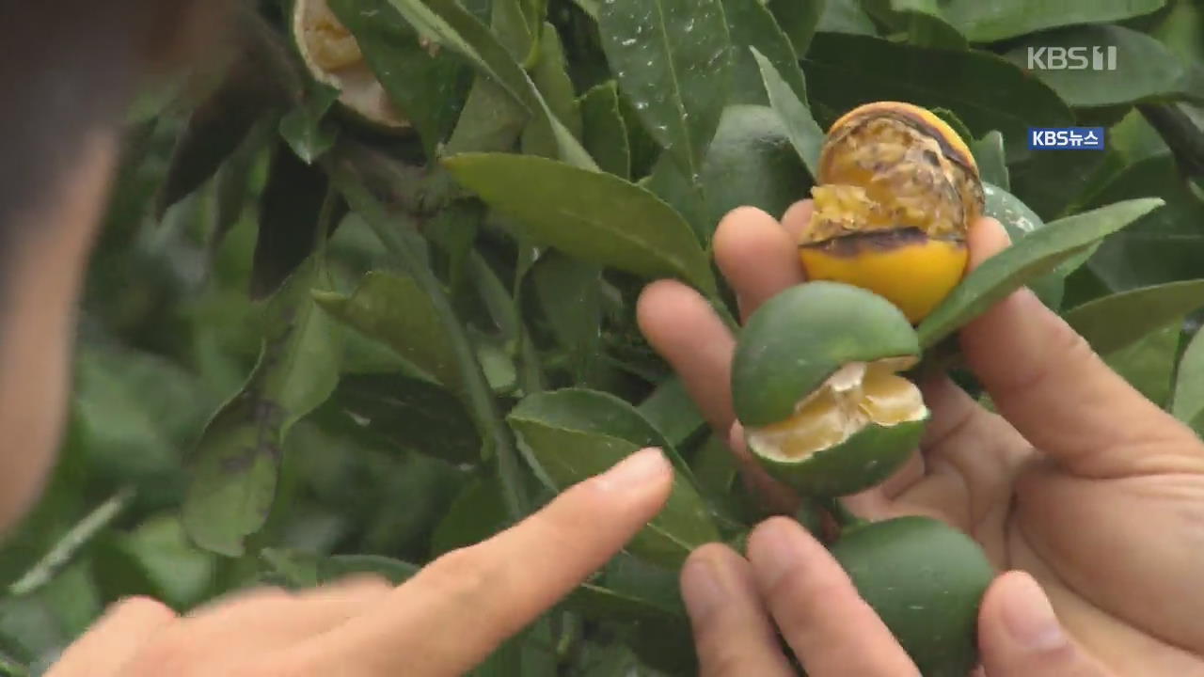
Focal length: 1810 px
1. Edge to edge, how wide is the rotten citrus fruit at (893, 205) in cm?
5.2
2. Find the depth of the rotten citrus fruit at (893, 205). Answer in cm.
46.4
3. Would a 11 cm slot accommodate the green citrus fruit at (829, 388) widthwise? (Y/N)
Y.
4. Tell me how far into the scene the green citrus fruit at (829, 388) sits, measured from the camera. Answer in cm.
43.9
